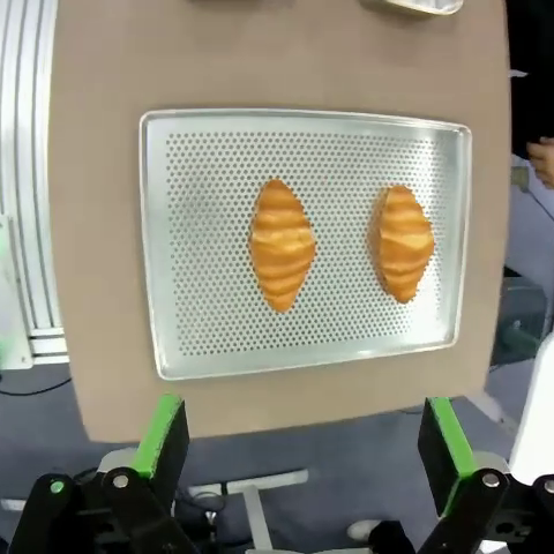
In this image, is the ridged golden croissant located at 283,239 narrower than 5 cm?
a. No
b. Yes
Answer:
a
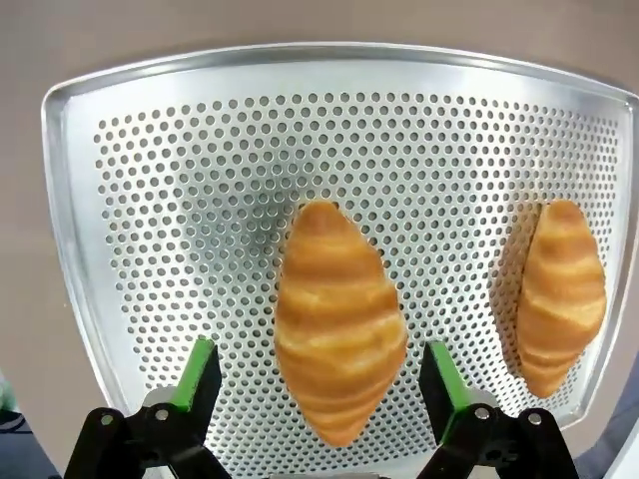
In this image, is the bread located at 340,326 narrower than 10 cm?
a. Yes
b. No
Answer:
a
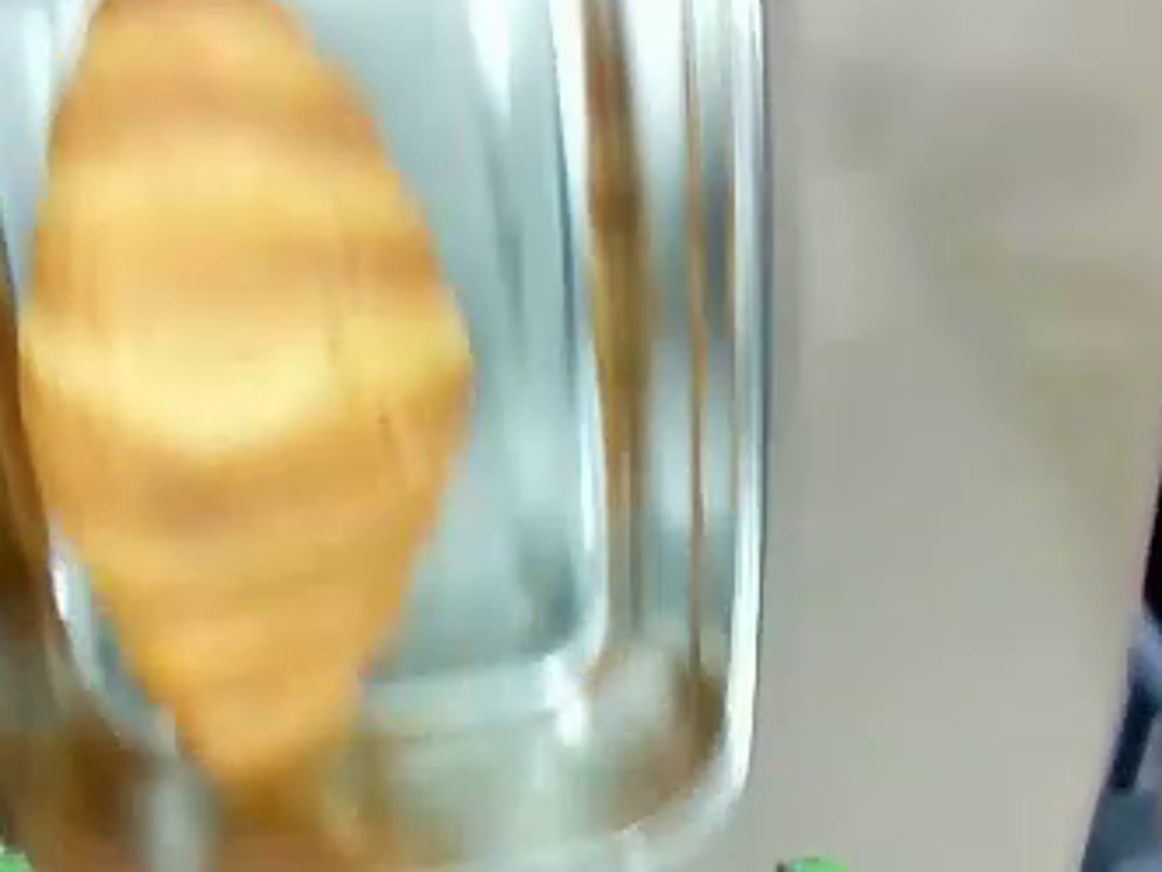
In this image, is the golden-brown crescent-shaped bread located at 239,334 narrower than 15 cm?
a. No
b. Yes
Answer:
b
